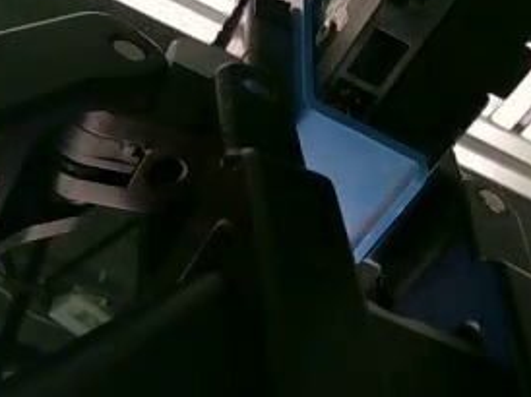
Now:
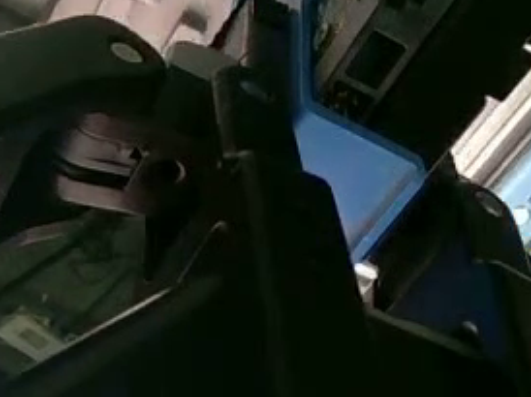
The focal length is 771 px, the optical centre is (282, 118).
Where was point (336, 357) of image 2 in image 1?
on the gripper
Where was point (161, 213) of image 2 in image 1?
on the gripper
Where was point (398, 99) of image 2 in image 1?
moved
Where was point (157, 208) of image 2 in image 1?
on the gripper
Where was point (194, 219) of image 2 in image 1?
on the gripper
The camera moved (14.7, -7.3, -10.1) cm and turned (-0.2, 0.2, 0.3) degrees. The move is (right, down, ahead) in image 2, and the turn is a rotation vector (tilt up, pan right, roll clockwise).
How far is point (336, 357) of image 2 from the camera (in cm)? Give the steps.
Match in image 1: it moves with the camera, so can't triangulate
Depth ≈ 7.5 cm
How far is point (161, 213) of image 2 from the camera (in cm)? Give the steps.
Match in image 1: it moves with the camera, so can't triangulate
Depth ≈ 11.4 cm
